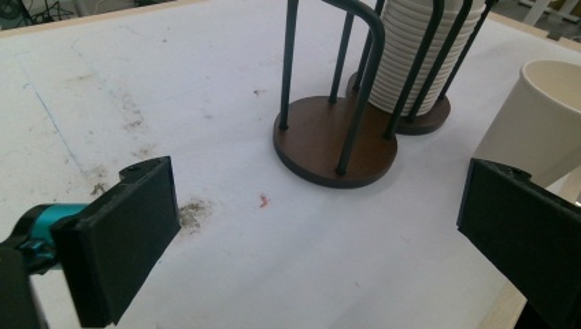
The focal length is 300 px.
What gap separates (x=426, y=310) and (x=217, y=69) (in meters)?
0.30

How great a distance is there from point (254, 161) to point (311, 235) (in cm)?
7.8

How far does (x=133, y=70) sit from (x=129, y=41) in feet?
0.22

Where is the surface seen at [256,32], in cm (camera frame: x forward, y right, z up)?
(40.5, -4.6, 18.1)

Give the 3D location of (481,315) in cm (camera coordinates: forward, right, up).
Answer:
(17.5, 11.3, -9.0)

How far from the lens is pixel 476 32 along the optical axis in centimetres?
26.3

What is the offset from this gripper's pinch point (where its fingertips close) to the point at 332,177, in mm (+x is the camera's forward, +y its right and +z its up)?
(110, 22, -2)

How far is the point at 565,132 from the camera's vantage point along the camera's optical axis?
179 mm

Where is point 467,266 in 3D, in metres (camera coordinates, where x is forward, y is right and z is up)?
(0.196, 0.118, -0.068)

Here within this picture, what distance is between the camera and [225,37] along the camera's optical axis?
386mm

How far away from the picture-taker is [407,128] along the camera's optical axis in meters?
0.28

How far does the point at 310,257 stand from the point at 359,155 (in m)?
0.09

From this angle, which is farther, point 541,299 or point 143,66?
point 143,66

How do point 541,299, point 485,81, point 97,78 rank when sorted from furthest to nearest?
point 485,81 > point 97,78 > point 541,299

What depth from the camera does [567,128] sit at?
0.18 meters

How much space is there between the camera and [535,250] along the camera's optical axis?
0.07 m

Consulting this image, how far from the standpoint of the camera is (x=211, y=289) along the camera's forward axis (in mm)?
170

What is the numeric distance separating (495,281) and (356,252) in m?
0.09

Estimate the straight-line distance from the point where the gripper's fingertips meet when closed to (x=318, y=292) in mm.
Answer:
92

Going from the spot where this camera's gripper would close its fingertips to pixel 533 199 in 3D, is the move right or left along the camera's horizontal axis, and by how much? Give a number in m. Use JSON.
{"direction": "right", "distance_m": 0.048}

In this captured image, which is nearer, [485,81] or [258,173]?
[258,173]

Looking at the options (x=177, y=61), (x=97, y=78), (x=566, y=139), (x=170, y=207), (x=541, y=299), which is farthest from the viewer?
(x=177, y=61)

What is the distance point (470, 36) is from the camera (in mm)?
265

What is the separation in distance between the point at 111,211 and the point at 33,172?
212 mm

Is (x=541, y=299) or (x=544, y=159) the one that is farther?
(x=544, y=159)

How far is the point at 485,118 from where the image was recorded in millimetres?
316

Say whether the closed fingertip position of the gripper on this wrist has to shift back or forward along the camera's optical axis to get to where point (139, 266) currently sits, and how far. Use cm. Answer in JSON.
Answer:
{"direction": "back", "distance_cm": 4.2}
